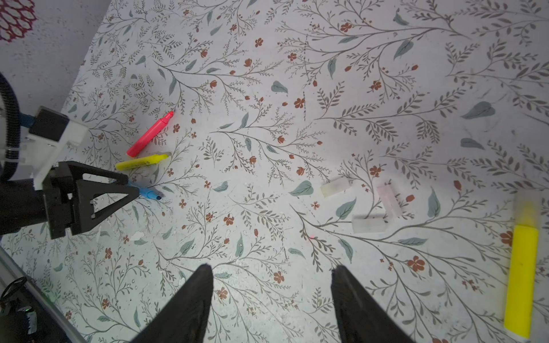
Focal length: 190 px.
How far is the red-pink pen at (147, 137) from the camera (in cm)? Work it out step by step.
Physical size: about 11.8 cm
Endpoints: (129, 155), (173, 112)
Size in pixels = sqrt((173 - 129)^2 + (155 - 112)^2) = 62 px
Depth = focal length * physical size / size in pixels = 190 * 11.8 / 62 = 36.2 cm
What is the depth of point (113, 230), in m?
0.36
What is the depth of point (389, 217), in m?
0.23
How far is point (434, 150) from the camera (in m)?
0.23
